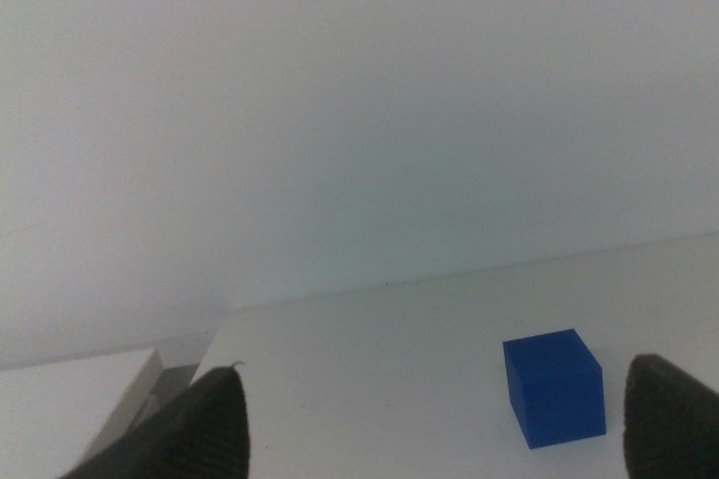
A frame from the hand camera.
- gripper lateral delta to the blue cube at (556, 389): right by 81 mm
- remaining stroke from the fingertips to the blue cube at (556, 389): 219 mm
